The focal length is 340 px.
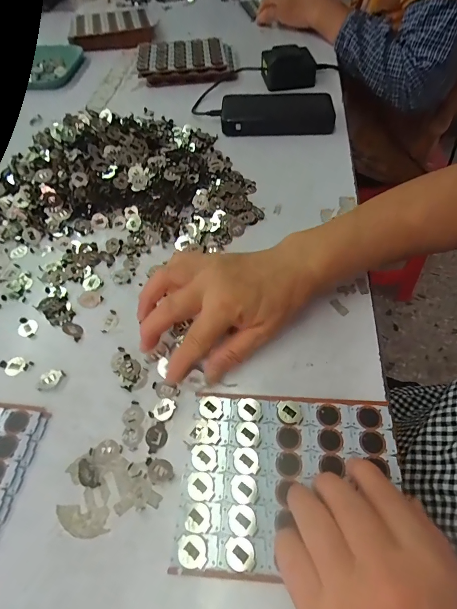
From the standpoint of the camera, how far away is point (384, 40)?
0.554m

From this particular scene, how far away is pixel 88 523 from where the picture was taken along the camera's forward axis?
0.735ft

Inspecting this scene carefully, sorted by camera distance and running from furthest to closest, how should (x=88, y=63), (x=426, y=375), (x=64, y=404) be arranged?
(x=426, y=375)
(x=88, y=63)
(x=64, y=404)

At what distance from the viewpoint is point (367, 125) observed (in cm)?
68.8

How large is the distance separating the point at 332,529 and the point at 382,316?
1149 mm

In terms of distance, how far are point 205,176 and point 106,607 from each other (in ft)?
1.297

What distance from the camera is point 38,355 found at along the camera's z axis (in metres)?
0.303

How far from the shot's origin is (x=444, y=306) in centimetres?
117.4

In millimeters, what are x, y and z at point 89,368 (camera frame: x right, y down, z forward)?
(-117, 56, 291)

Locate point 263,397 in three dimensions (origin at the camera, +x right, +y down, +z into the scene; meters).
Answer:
(0.028, 0.074, 0.261)

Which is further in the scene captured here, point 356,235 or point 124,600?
point 356,235

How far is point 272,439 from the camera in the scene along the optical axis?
24.3cm

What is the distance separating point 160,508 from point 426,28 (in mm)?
707

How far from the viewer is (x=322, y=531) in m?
0.170

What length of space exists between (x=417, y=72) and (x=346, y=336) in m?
0.497

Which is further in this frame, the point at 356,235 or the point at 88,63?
the point at 88,63

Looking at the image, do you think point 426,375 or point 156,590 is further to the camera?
point 426,375

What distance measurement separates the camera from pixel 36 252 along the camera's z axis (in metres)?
0.374

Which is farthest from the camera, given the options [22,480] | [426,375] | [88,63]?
[426,375]

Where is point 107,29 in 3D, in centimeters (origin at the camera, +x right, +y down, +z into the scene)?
(-21.5, -49.3, 64.6)

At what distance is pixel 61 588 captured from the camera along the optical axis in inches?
8.10

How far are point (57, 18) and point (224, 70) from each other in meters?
0.488

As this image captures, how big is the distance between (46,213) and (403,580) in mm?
440
